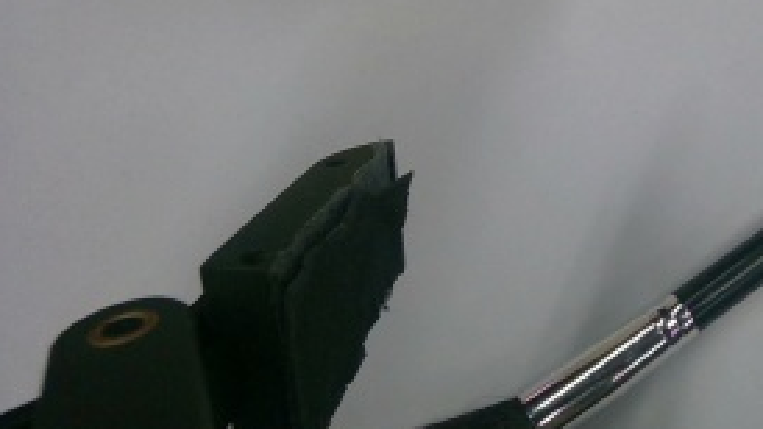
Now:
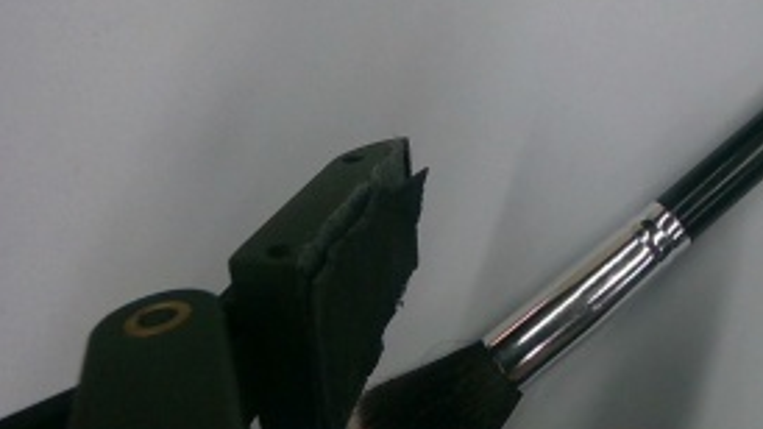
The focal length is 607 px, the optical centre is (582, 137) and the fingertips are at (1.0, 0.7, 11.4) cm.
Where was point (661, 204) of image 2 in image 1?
[675, 297]
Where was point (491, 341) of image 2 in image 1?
[525, 397]
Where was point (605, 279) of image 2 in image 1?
[623, 356]
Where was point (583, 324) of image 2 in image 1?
[603, 391]
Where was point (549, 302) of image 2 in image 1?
[576, 370]
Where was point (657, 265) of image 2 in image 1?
[668, 349]
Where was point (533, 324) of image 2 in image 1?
[561, 387]
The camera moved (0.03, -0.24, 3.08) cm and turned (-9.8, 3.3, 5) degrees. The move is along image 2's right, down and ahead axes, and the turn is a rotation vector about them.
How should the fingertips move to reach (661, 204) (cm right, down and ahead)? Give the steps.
Same point in image 1: (675, 297)
Lens distortion: small
Corrected for the turn = (675, 297) rotated by (9.8, -3.3, -5) degrees = (646, 182)
Parallax in y = 182 − 204 = -22 px
Pixels from centre = 182 − 137 = 45 px
Depth = (focal length × move down − pixels from centre × move ahead) ÷ parallax = (607 × (-0.24) − 45 × 3.08) ÷ (-22) = (-145.68 − 138.6) ÷ (-22) = -284.28 ÷ (-22) = 12.9 cm
Right of the camera = (x − centre x) × depth ÷ focal length = (661 − 582) × 12.9 ÷ 607 = 1.7 cm
Down from the camera = (y − centre y) × depth ÷ focal length = (204 − 137) × 12.9 ÷ 607 = 1.4 cm
Offset = (right, down, depth) − fingertips = (1.7, 1.4, 12.9) − (1.0, 0.7, 11.4) = (0.7, 0.7, 1.5) cm
Is that point where the fingertips would close? maybe
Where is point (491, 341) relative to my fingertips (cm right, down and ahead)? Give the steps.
Same point in image 1: (525, 397)
Lens distortion: small
Corrected for the turn = (525, 397) rotated by (9.8, -3.3, -5) degrees = (511, 288)
Parallax in y = 288 − 341 = -53 px
Pixels from centre = 288 − 137 = 151 px
Depth = (focal length × move down − pixels from centre × move ahead) ÷ parallax = (607 × (-0.24) − 151 × 3.08) ÷ (-53) = (-145.68 − 465.08) ÷ (-53) = -610.76 ÷ (-53) = 11.5 cm
Right of the camera = (x − centre x) × depth ÷ focal length = (491 − 582) × 11.5 ÷ 607 = -1.7 cm
Down from the camera = (y − centre y) × depth ÷ focal length = (341 − 137) × 11.5 ÷ 607 = 3.9 cm
Offset = (right, down, depth) − fingertips = (-1.7, 3.9, 11.5) − (1.0, 0.7, 11.4) = (-2.7, 3.2, 0.1) cm
Is that point where the fingertips would close? no
